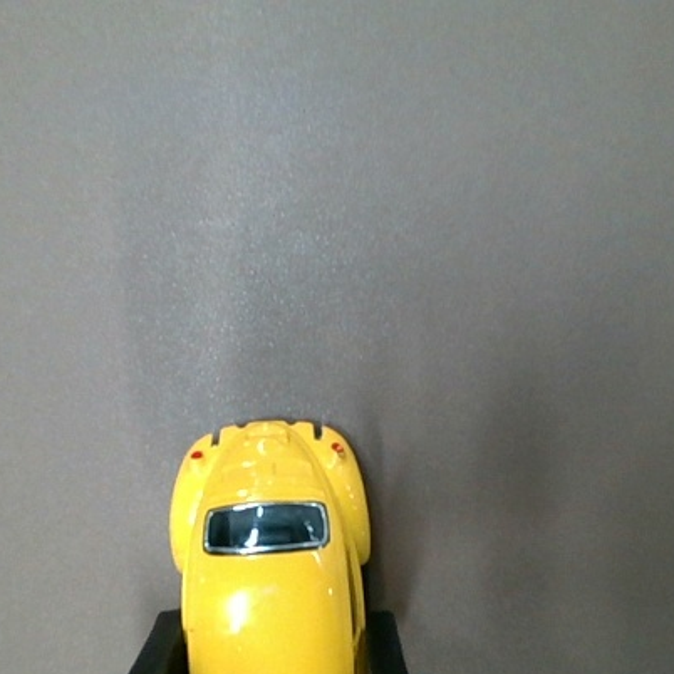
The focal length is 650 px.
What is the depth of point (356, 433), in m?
0.162
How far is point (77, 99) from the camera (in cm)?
16.3
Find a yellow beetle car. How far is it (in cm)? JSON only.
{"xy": [270, 515], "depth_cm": 13.1}
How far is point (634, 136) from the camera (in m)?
0.151
